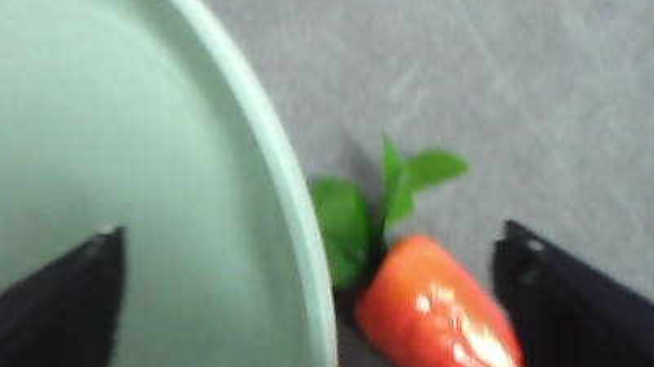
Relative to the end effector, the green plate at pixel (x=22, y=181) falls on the left.
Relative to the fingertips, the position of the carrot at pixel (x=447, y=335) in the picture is lower.
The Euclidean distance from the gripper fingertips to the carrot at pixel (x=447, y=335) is 13.3 centimetres.
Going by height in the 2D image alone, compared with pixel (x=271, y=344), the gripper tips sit higher.
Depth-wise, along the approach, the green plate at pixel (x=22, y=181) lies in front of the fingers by 6.0 centimetres.
